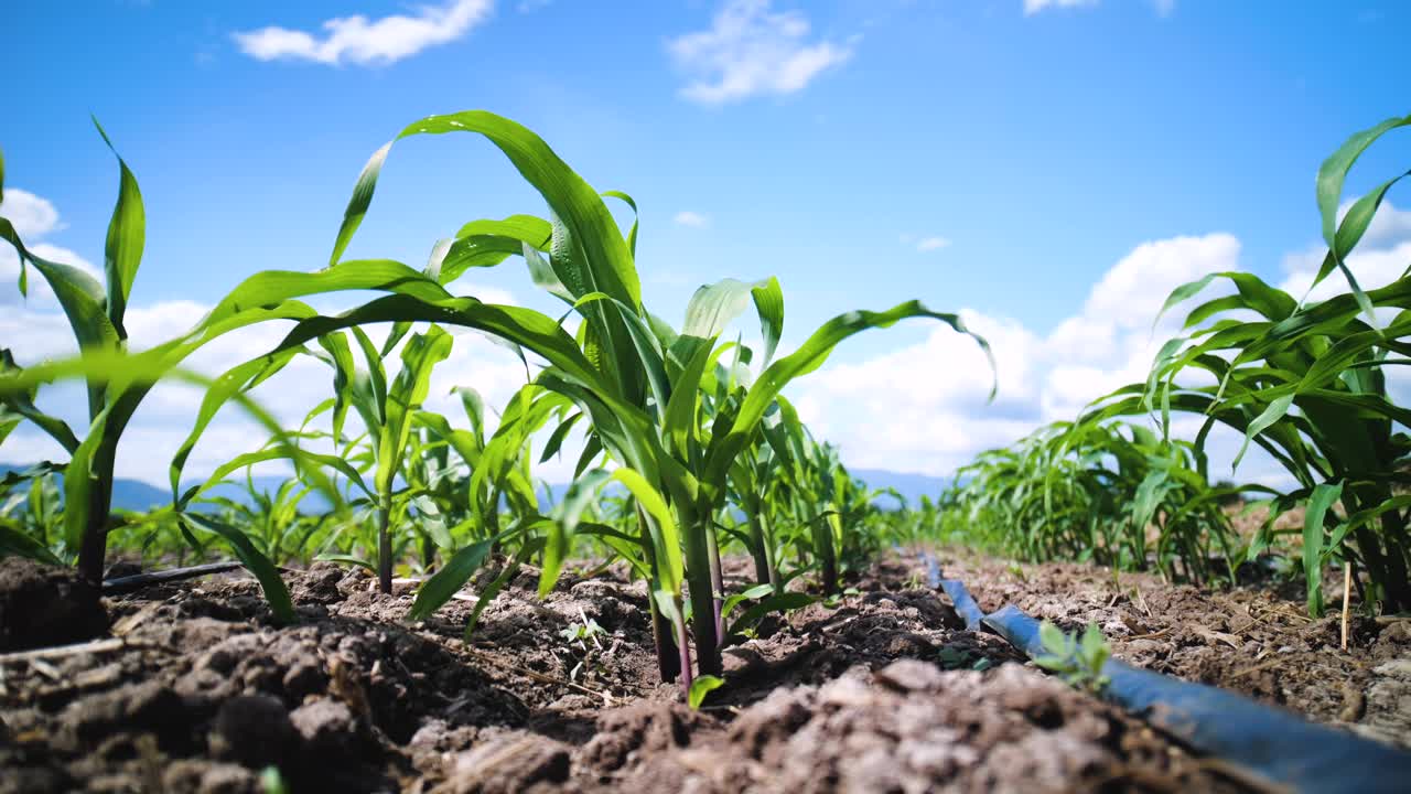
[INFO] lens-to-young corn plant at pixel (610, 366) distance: 69.7 cm.
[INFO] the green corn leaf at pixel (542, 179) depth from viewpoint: 64.6 cm.
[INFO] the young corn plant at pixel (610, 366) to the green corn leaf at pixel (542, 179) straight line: 15.6 cm.
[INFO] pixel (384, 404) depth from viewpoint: 91.8 cm.
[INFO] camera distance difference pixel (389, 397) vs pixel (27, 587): 34.9 cm.
